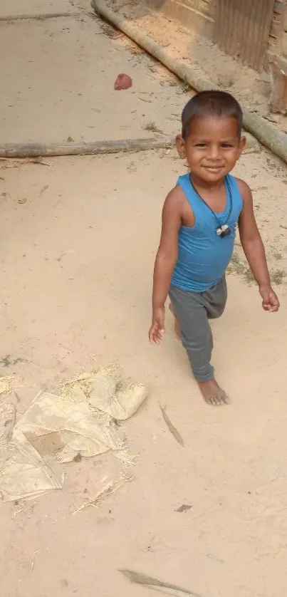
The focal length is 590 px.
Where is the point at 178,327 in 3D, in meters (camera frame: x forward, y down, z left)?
(2.83, 0.14, -0.17)

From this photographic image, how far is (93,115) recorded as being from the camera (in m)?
5.14

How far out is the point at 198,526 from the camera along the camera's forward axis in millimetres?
2080

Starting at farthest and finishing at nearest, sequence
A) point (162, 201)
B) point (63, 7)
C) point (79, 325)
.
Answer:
1. point (63, 7)
2. point (162, 201)
3. point (79, 325)

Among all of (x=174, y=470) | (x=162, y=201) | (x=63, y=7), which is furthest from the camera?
(x=63, y=7)

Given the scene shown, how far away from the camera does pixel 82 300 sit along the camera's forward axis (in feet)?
10.1

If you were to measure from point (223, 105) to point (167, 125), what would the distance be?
10.2 ft

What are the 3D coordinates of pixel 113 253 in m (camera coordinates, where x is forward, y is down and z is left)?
(3.42, -0.26, 0.18)

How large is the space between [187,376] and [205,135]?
1.16 metres

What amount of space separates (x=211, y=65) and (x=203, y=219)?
425 cm

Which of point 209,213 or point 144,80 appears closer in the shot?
point 209,213

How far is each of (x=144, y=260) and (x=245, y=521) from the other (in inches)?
65.5

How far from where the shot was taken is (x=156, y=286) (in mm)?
2205

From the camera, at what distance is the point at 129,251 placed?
11.3 feet

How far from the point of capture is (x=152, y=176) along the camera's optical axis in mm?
4184

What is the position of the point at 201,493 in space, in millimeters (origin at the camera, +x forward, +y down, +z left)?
(2186, 728, -215)

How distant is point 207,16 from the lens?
19.8ft

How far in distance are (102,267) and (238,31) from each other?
11.3ft

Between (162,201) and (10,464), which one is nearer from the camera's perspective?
(10,464)

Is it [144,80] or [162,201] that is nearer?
[162,201]

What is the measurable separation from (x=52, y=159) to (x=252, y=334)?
2.27m

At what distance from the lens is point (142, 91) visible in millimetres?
5594

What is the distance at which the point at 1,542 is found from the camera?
202cm
